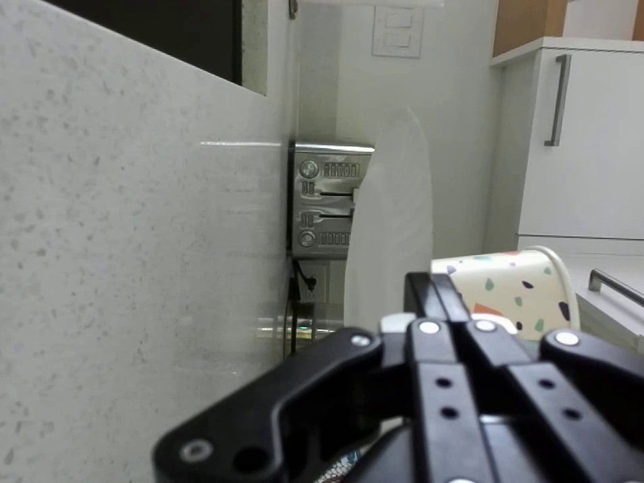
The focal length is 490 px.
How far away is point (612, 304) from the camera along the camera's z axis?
28.61 inches

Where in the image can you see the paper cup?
(516, 295)

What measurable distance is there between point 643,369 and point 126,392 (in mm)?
190

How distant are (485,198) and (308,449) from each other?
129.9 cm

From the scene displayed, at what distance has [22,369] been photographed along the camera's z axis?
5.38 inches

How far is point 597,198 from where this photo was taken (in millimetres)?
992

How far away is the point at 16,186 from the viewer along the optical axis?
13.1cm

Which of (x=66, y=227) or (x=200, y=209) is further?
(x=200, y=209)

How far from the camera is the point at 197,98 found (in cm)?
30.7

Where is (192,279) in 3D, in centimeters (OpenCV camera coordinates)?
(-8.1, 2.4, 30.7)

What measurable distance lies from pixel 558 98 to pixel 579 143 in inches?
3.97

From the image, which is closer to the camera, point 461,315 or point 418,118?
point 461,315

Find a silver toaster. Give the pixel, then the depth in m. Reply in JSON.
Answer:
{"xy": [333, 195], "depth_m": 1.015}

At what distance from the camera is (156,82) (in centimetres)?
23.2

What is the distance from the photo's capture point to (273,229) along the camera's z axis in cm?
77.1

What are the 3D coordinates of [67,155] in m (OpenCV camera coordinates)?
(-0.080, -0.027, 0.156)

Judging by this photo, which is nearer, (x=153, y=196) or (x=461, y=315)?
(x=461, y=315)

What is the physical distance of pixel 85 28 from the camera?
0.164 meters

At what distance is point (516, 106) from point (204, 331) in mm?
982
